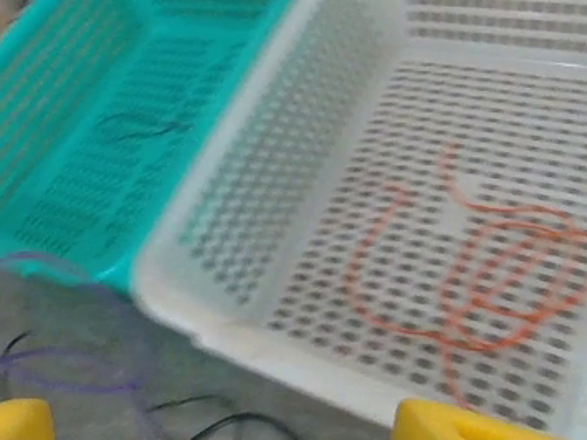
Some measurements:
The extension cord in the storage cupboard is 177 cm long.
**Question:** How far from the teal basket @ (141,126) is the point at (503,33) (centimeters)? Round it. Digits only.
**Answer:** 31

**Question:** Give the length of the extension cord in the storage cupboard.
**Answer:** 177 cm

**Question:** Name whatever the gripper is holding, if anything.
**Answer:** Nothing that can be seen.

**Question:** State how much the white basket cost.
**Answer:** Can't tell from the photo.

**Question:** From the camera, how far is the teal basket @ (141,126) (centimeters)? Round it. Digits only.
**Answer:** 57

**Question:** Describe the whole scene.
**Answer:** Two perforated plastic baskets, one white and one teal, sit side by side on a grey surface. Orange wire lies loosely coiled in the white basket, and a thin dark strand lies in the teal one. Purple and black wires are on the surface in front, and yellow gripper tips show at the bottom edge.

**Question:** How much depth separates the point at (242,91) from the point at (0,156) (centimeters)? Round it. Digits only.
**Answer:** 12

